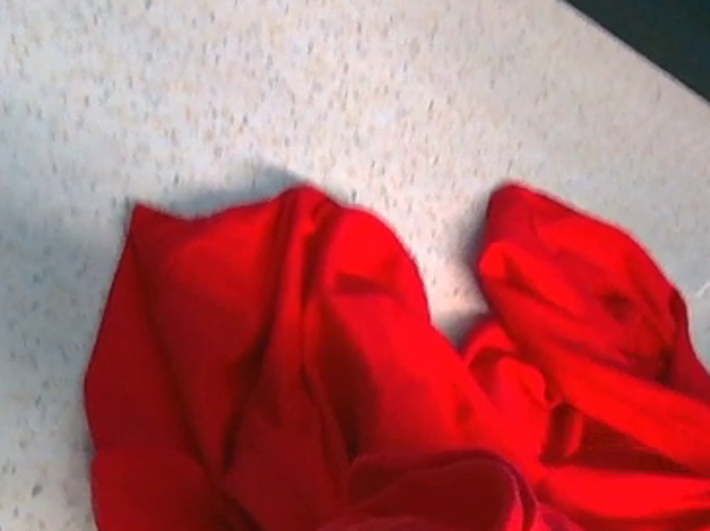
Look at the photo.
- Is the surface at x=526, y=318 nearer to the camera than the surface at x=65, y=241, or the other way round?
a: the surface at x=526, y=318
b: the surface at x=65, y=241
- b
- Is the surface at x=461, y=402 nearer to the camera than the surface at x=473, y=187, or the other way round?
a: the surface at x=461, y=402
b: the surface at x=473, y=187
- a
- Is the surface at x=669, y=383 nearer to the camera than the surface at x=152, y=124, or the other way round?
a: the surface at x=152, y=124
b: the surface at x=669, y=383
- a
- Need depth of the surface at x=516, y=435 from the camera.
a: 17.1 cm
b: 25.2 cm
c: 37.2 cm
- c
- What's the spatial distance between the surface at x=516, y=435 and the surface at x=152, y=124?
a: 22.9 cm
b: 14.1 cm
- a
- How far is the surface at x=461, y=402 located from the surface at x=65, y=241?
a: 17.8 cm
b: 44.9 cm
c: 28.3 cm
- a
